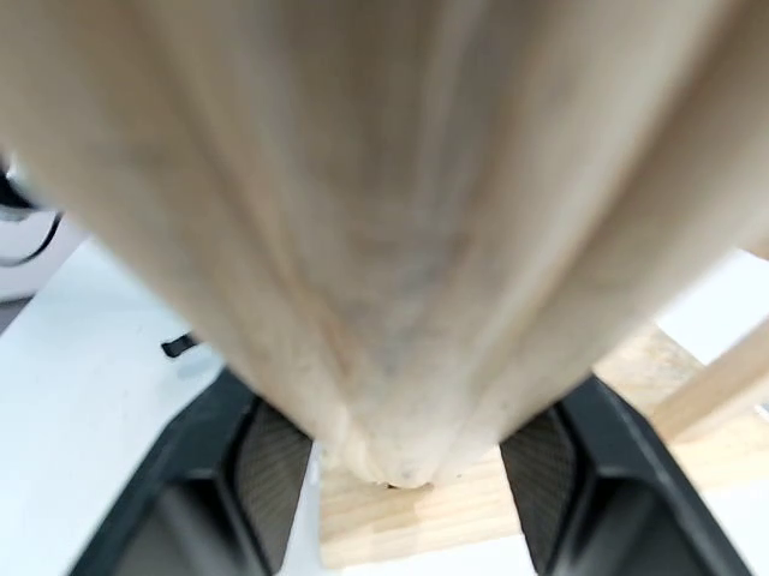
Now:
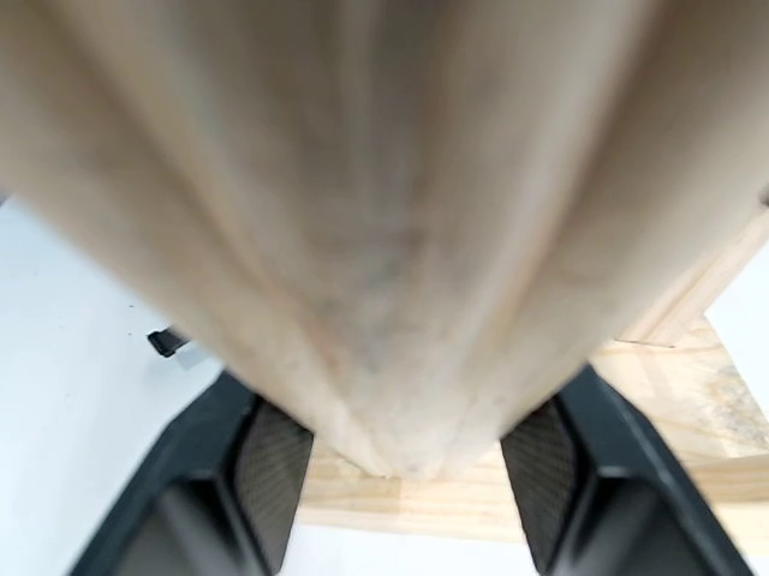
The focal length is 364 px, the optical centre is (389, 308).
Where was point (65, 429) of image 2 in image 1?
[61, 515]
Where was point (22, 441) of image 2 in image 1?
[22, 531]
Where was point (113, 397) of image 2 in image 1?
[106, 482]
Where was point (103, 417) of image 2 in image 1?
[97, 500]
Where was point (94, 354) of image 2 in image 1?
[88, 447]
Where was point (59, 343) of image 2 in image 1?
[55, 442]
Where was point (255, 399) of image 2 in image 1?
on the gripper
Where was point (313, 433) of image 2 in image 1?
on the gripper
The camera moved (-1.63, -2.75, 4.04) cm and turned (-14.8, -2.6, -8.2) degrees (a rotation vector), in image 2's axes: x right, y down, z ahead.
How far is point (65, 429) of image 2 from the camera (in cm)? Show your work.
Match in image 1: (61, 515)
Lens distortion: small
With the camera's turn undone = (61, 515) rotated by (14.8, 2.6, 8.2) degrees = (99, 359)
Disparity in y = 359 − 429 = -70 px
Pixels from centre = 359 − 308 = 51 px
Depth = (focal length × move down − pixels from centre × move ahead) / disparity = (364 × (-2.75) − 51 × 4.04) / (-70) = (-1001 − 206.04) / (-70) = -1207.04 / (-70) = 17.2 cm
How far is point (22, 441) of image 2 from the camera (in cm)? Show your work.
Match in image 1: (22, 531)
Lens distortion: too large to triangulate
Estimated depth ≈ 17.6 cm
